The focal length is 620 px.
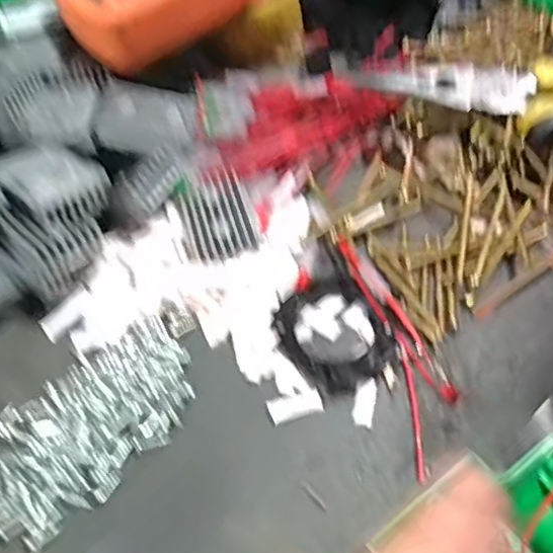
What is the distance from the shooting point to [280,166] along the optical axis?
32.6 centimetres

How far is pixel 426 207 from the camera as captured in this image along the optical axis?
0.311 m

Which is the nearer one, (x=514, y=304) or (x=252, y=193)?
(x=514, y=304)

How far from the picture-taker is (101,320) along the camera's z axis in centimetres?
29.2

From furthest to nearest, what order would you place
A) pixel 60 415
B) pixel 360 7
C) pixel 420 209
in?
pixel 360 7
pixel 420 209
pixel 60 415

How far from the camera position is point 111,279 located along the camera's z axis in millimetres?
304

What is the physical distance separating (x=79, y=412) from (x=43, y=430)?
0.052 ft

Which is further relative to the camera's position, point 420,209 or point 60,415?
point 420,209

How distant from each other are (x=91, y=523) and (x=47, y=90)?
208 millimetres

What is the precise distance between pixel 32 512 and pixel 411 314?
0.173m

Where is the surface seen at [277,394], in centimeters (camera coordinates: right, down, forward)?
(0.1, 5.0, 26.5)

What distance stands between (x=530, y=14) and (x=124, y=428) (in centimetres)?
29.0

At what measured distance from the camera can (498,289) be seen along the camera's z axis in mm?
280

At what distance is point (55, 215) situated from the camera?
285mm

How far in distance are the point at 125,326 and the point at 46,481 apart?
71 mm

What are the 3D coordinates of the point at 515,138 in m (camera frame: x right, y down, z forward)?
(0.117, -0.068, 0.297)

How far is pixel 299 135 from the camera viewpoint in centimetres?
33.0

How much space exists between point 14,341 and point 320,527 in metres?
0.167

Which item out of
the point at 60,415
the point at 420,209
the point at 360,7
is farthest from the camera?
the point at 360,7

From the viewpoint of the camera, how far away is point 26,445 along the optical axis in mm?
263

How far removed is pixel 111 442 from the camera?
0.260 metres

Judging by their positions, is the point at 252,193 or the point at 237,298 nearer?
the point at 237,298

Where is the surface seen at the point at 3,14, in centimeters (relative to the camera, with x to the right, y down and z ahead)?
(-14.8, -14.4, 35.9)
